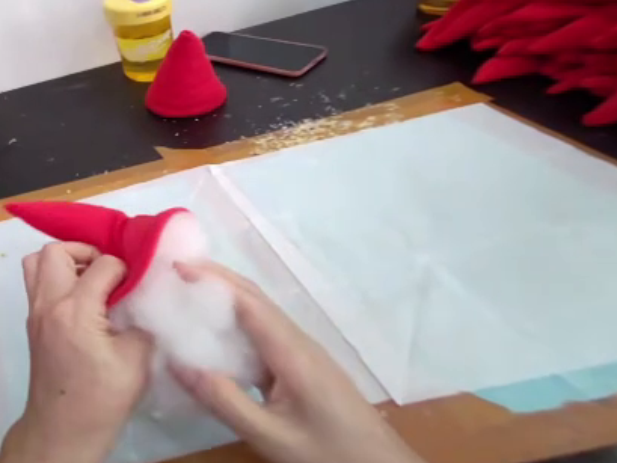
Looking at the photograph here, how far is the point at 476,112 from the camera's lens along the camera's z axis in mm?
580

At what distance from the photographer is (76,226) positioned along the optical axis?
307 mm

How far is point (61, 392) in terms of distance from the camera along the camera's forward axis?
0.826 feet

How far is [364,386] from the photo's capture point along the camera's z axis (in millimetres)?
394

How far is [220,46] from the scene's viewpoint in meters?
0.711

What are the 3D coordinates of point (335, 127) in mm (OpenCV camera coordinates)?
(36, -136, 555)

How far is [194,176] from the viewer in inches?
19.21

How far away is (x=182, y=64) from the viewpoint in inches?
18.51

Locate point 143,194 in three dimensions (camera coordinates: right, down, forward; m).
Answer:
(-0.136, -0.035, 0.464)

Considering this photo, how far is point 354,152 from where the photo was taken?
1.736ft

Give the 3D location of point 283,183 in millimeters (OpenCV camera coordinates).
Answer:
(-14, -53, 493)

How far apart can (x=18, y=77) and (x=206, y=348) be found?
0.531 metres

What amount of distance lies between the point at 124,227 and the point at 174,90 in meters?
0.273

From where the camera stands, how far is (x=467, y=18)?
612 millimetres
